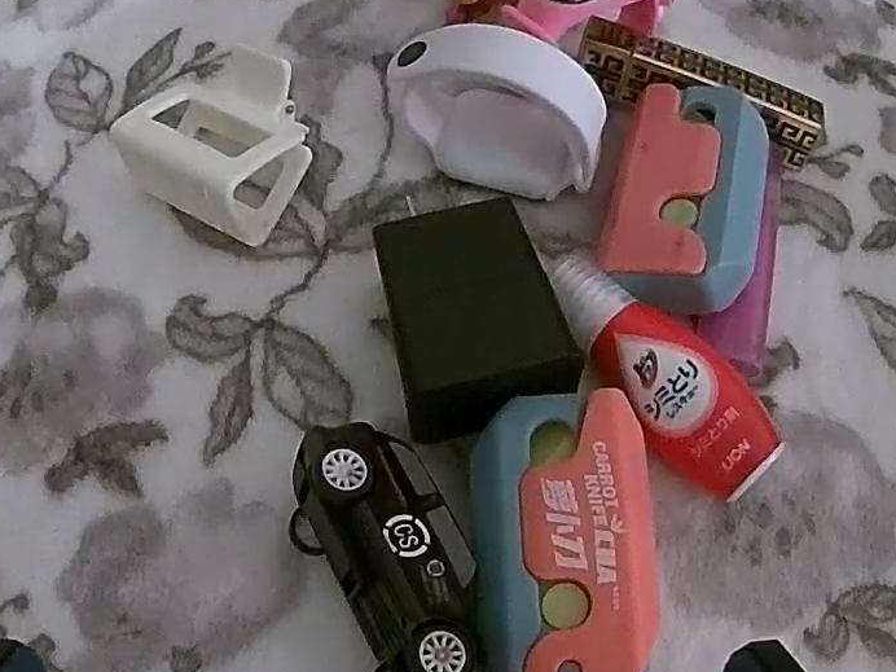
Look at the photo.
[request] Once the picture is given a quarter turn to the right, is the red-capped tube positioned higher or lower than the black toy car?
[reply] lower
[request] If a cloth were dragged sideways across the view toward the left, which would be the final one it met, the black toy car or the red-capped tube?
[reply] the black toy car
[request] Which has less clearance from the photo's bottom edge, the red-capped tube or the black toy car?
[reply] the black toy car
